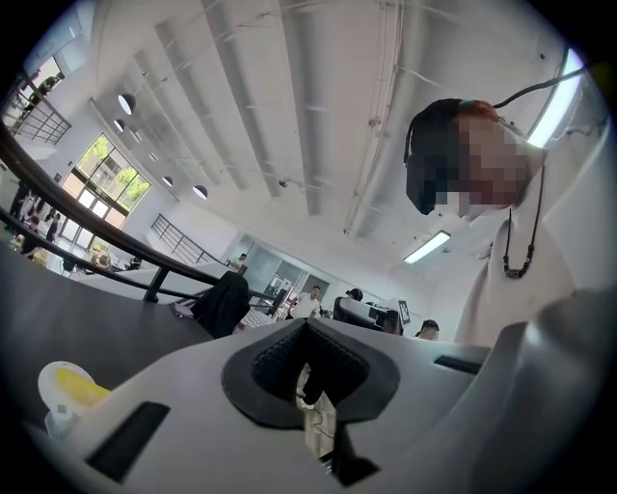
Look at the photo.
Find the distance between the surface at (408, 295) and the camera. In this image, the depth of the surface at (408, 295) is roughly 12.6 feet.
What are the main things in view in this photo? There is a person in a cap and a light top, other people in the background, a railing, a dark jacket-like cloth, windows, ceiling lights and a grey gripper.
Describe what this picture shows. A fisheye view past a grey gripper shows a person in a dark cap at the right, with a bright, high-ceilinged indoor space and several people behind.
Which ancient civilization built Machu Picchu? Machu Picchu was built by the Inca.
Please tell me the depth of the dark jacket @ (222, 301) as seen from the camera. From the lens, the dark jacket @ (222, 301) is about 3.0 feet away.
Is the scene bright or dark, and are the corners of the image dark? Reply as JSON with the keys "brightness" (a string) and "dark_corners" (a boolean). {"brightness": "bright", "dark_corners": true}
